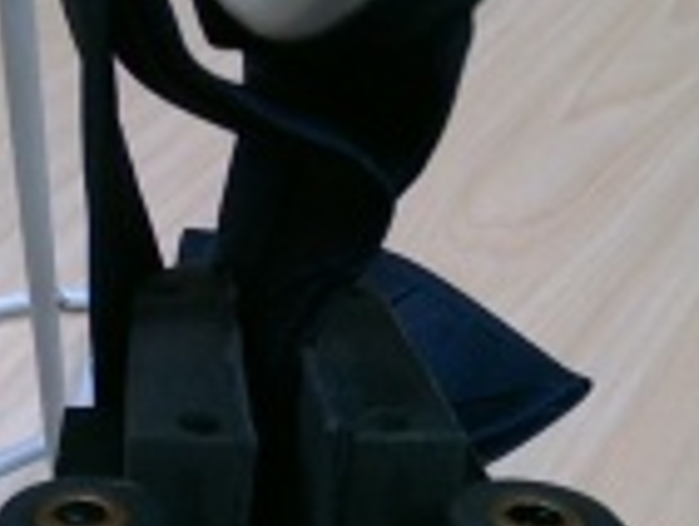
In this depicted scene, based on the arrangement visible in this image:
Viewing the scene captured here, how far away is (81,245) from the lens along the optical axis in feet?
1.064

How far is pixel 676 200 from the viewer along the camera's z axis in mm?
386

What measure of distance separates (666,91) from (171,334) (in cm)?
36.0

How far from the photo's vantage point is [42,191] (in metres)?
0.175

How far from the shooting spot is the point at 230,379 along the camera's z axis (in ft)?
0.301

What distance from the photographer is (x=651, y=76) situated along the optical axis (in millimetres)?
432

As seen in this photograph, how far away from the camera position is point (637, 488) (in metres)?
0.302

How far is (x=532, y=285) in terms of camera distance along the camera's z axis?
348mm

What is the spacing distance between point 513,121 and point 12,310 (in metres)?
0.193

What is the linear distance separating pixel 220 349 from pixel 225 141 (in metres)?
0.280

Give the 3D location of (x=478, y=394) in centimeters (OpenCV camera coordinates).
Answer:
(1.5, 1.6, 13.1)

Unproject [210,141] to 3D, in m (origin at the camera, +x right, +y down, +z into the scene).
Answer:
(-0.048, -0.041, 0.369)

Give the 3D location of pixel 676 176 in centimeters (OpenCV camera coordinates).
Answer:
(10.9, -2.9, 39.6)

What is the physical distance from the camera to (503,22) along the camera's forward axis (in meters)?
0.442

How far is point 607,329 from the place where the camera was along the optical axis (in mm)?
340

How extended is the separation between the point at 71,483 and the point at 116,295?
0.038 metres
